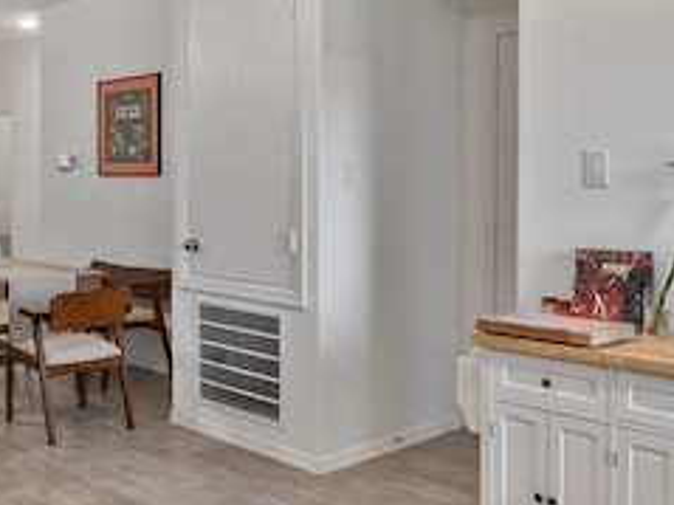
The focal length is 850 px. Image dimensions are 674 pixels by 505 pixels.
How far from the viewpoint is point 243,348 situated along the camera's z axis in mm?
4176

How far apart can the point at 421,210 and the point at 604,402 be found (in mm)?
1863

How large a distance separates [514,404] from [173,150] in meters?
2.42

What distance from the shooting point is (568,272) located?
9.70 ft

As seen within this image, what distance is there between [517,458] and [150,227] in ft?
11.7

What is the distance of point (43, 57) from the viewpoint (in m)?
6.67

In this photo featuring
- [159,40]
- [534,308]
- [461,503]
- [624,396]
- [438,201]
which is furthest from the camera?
[159,40]

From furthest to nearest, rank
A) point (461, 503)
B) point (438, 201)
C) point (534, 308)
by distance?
point (438, 201)
point (461, 503)
point (534, 308)

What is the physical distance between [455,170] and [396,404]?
3.97ft

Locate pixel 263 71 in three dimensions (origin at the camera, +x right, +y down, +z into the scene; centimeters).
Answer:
(-35, -85, 390)

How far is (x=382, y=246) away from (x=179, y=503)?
1451mm

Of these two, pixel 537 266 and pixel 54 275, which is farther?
pixel 54 275

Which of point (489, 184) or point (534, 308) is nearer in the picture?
point (534, 308)

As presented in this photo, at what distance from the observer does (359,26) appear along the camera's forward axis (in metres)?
3.81

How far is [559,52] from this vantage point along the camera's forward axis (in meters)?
2.93

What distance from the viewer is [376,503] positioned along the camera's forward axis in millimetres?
3566

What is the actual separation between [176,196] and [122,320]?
0.71 metres

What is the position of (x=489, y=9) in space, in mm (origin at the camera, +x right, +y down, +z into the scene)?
(755, -1232, 4286)

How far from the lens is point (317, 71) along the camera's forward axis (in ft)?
12.0

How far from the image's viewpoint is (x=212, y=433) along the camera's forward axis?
14.4ft

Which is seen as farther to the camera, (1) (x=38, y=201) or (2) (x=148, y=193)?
(1) (x=38, y=201)

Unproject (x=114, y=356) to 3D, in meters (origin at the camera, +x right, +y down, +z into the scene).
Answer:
(-1.16, 0.53, 4.34)

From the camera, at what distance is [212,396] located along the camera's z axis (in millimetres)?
4396
